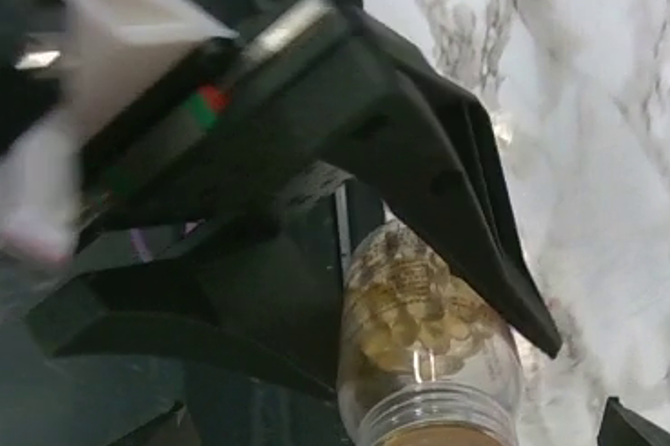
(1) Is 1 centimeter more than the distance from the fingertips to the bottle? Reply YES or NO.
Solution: NO.
